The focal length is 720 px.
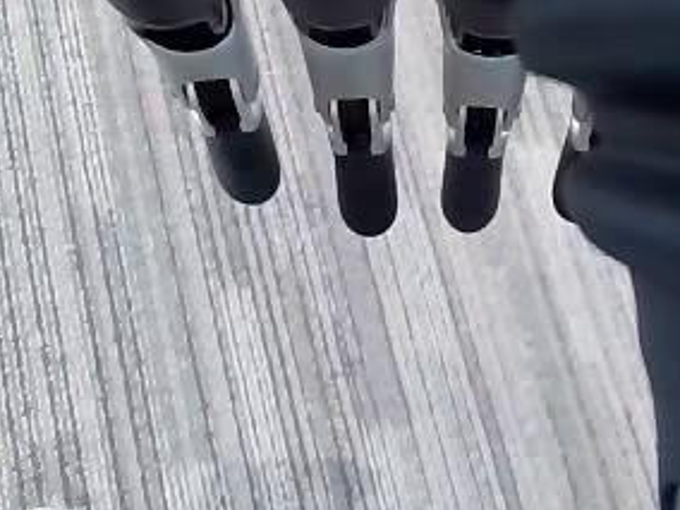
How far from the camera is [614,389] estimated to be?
0.41 metres

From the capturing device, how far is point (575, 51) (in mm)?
62

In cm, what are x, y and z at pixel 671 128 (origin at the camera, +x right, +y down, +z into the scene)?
(2.7, -1.1, 5.6)

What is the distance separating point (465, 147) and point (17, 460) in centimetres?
30.1

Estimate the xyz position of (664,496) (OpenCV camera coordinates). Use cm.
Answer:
(3.5, 2.7, 7.3)

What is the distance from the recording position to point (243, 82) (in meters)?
0.15

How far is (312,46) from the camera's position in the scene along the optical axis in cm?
13.7

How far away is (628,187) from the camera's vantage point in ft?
0.20

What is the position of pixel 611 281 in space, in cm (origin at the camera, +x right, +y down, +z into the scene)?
(17.2, 1.6, 44.0)

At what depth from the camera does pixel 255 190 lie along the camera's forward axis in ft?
0.60

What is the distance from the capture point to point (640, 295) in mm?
67

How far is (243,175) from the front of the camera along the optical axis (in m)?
0.18

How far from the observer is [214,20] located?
0.12m
